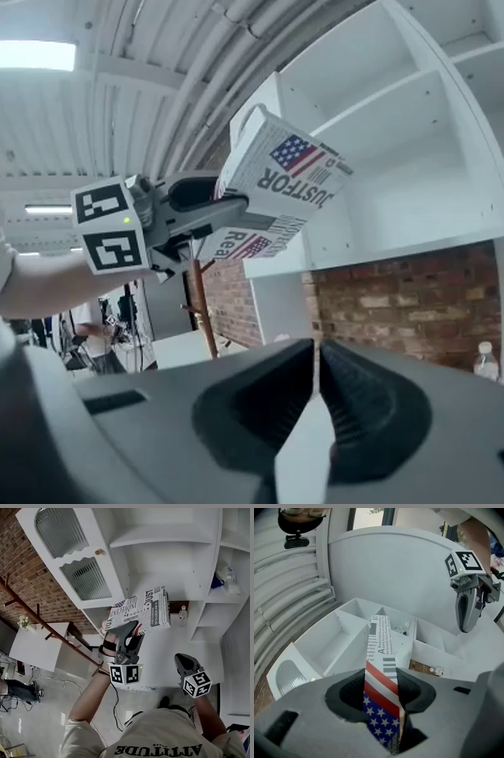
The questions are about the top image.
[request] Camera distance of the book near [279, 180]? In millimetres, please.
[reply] Around 233 millimetres.
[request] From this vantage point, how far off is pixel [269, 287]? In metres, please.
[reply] Around 0.701 metres.
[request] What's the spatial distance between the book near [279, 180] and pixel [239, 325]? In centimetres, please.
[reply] Around 144.7 centimetres.
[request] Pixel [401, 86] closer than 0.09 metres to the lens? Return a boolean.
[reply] False
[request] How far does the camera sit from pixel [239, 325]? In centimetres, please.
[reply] Around 150.7 centimetres.
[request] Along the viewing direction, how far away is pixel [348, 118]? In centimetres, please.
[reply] Around 32.7 centimetres.
